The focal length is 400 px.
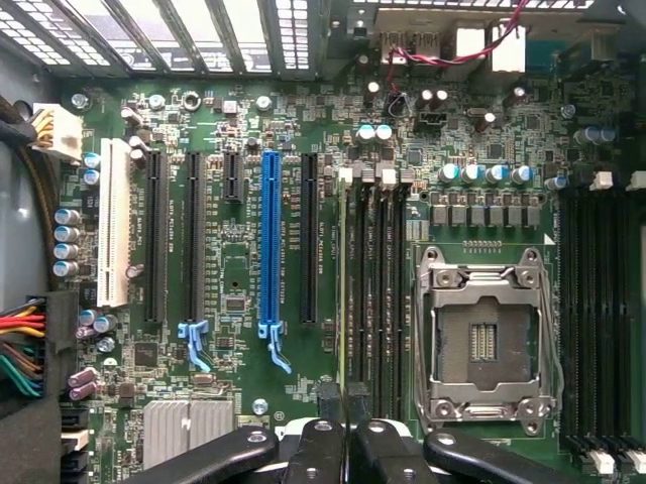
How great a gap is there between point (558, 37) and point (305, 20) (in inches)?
5.53

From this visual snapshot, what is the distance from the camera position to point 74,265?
8.32 inches

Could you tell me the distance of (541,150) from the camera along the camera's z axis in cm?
22.4

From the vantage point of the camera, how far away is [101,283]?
200 mm

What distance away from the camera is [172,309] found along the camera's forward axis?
0.216m

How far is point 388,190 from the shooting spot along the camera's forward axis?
0.684 ft

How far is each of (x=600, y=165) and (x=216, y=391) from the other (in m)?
0.250

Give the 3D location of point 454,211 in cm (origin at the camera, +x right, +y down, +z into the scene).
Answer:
(7.2, -1.9, 21.7)

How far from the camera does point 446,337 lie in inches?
8.53

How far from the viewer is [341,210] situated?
213 mm

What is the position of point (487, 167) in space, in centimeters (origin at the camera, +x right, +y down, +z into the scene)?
(9.3, -4.4, 22.3)

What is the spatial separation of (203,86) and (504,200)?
18.0 cm

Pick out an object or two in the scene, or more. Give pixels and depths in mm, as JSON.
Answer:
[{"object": "ram", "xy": [342, 282], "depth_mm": 217}, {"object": "CPU socket", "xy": [482, 338], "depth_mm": 218}]

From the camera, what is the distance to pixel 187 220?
209 millimetres

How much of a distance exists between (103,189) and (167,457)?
14.2cm
